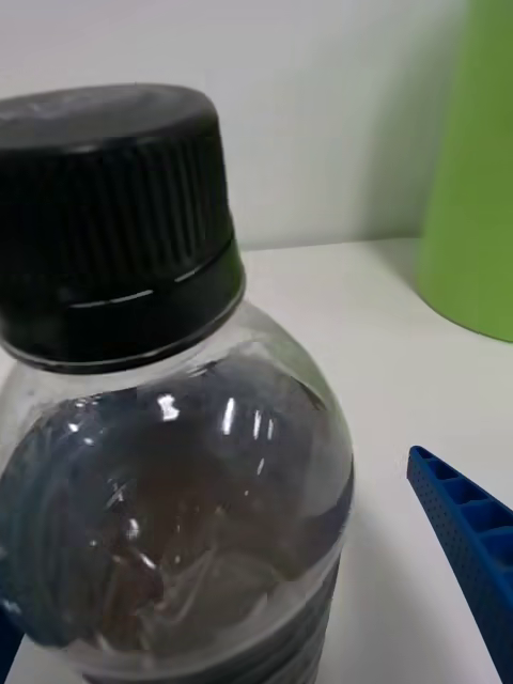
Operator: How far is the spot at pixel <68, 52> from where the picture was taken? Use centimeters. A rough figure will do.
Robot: 30 cm
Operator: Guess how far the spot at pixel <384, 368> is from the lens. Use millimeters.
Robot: 277 mm
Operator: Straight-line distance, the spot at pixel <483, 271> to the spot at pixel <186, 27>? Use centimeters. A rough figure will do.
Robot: 27 cm
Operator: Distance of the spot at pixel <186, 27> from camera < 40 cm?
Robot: yes
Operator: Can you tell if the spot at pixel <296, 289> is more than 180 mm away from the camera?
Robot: yes
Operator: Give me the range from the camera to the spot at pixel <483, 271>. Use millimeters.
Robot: 276 mm
